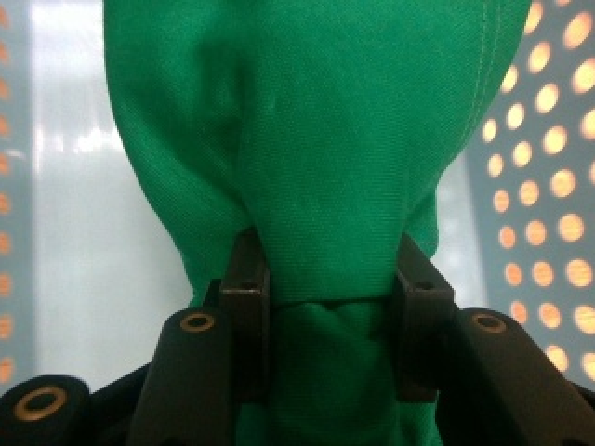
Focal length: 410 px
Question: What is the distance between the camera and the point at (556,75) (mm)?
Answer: Close to 138 millimetres.

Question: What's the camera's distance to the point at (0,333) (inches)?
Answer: Somewhere near 5.4 inches.

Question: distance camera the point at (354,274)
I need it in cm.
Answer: I'd say 8.1 centimetres.

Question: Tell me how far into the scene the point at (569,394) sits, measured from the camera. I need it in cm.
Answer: Depth: 5.5 centimetres.

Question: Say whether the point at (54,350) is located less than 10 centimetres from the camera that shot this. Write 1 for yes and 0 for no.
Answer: 0

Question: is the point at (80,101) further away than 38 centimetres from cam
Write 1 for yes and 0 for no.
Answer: 0

